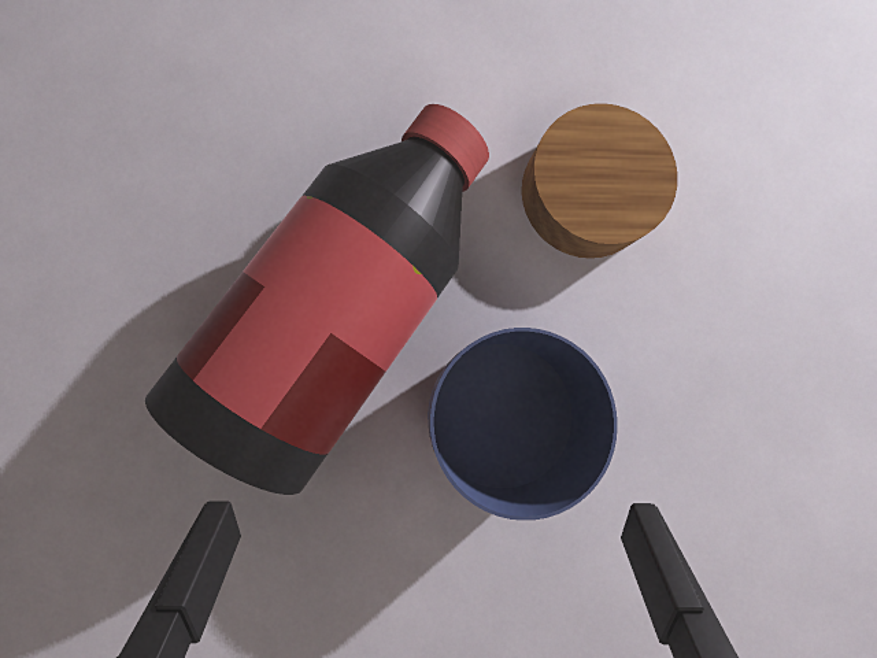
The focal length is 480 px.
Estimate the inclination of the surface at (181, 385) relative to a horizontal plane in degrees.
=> 32
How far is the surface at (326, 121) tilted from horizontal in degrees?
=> 0
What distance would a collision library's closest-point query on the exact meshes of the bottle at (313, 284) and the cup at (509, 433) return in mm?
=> 16
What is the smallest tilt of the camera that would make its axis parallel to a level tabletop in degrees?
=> 82
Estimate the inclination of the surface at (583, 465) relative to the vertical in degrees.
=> 1
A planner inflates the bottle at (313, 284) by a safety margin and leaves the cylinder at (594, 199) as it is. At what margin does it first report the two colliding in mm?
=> 20
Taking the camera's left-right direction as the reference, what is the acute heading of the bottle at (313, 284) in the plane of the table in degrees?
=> 55
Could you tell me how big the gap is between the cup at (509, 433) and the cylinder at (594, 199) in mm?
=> 44
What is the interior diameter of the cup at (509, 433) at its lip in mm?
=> 57
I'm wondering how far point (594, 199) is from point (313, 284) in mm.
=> 114
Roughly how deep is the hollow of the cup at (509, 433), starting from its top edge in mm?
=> 36
